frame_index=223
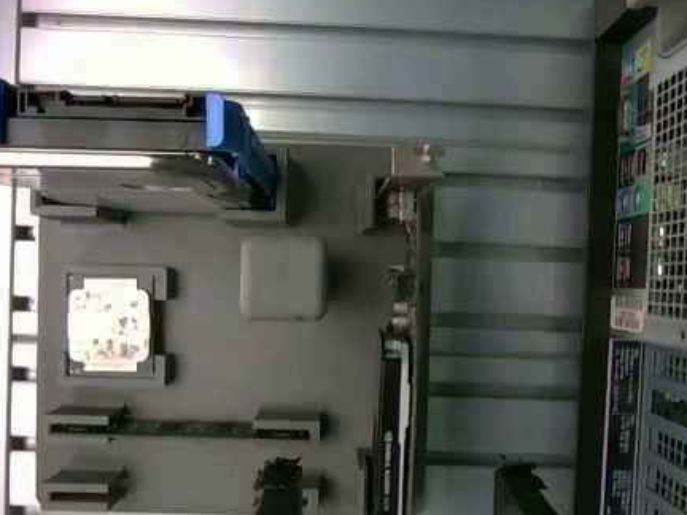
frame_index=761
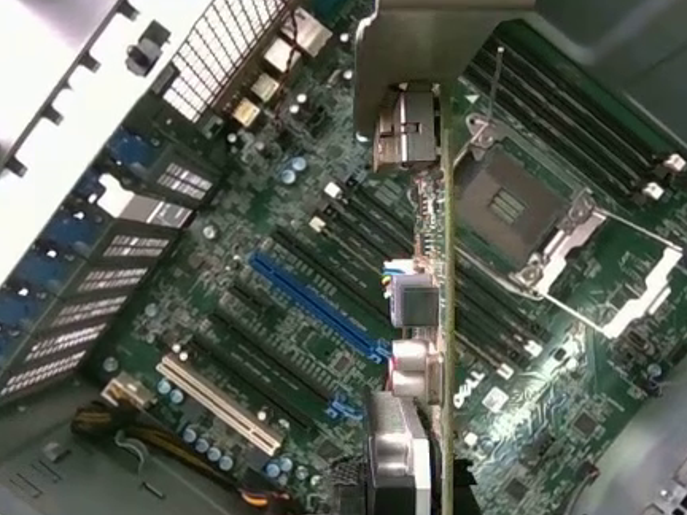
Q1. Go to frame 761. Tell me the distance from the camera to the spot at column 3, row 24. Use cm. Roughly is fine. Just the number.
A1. 40

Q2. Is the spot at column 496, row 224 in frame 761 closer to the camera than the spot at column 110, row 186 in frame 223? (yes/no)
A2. no

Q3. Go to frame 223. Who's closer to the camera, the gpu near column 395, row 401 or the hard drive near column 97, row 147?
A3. hard drive

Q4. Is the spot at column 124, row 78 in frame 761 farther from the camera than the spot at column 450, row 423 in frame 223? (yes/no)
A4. no

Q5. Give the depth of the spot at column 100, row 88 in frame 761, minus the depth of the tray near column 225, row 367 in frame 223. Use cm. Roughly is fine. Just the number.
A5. -12

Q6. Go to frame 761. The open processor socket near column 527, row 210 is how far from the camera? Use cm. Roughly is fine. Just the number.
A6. 37

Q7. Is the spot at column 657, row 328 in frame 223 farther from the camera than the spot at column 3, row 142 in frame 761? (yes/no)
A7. no

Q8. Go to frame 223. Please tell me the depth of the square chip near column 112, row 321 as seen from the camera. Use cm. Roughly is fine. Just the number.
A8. 33

